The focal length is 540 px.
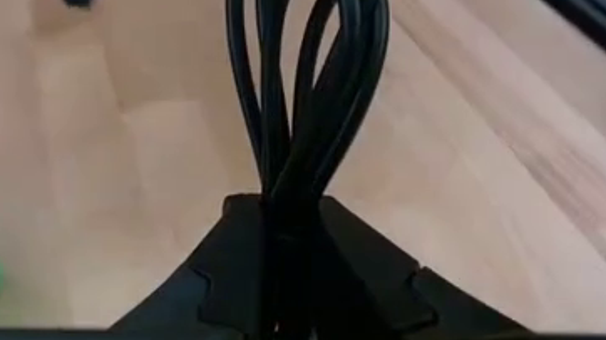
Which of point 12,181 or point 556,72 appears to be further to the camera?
point 556,72

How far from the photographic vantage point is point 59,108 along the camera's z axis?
0.330 m

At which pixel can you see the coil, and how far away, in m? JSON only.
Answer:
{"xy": [280, 213], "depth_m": 0.096}

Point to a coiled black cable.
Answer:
(307, 9)

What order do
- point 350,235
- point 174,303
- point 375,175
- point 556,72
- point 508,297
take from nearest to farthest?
point 174,303, point 350,235, point 508,297, point 375,175, point 556,72

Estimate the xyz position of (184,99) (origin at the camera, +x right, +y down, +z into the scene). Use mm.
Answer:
(-74, -44, 328)

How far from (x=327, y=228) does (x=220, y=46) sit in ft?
0.933

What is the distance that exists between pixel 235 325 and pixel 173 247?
0.716 feet

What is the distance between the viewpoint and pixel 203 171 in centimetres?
29.6

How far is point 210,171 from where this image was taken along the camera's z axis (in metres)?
0.296

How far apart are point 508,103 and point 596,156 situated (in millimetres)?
51

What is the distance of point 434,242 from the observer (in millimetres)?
267

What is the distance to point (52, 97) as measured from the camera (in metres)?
0.336

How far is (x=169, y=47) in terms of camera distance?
356mm

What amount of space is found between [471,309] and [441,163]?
0.231 m

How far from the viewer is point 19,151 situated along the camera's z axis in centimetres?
31.0

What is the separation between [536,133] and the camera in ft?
0.988

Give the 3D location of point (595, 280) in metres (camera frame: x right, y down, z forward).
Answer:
(0.124, 0.047, 0.253)

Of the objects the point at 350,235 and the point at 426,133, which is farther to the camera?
the point at 426,133
